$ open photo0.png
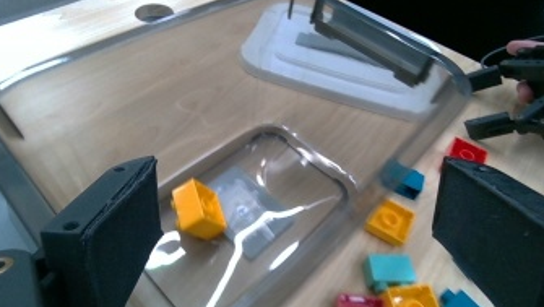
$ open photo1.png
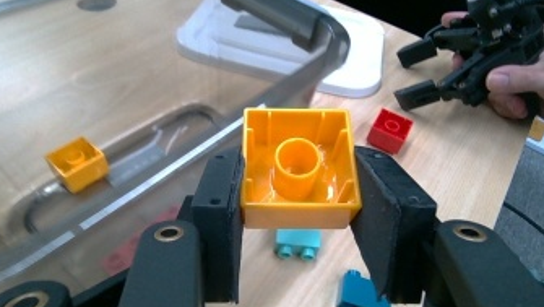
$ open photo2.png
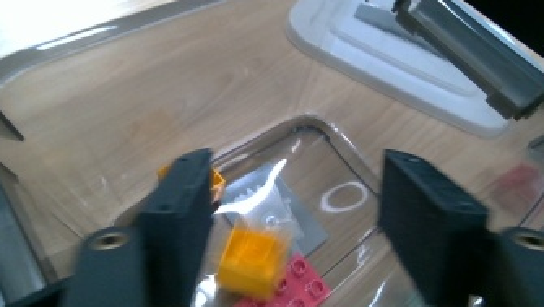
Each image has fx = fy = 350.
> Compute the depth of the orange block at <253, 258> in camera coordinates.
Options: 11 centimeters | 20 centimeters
20 centimeters
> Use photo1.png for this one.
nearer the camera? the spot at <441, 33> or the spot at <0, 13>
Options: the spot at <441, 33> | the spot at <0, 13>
the spot at <0, 13>
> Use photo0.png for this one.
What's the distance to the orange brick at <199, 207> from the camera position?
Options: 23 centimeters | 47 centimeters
23 centimeters
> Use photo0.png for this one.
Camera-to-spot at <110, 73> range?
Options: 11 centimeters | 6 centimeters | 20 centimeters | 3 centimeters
20 centimeters
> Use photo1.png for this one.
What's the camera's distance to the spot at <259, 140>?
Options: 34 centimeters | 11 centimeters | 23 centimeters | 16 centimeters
11 centimeters
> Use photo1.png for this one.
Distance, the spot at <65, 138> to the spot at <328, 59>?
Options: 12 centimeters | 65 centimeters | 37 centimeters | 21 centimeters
21 centimeters
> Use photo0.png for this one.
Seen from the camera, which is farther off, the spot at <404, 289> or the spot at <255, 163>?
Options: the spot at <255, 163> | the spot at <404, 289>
the spot at <255, 163>
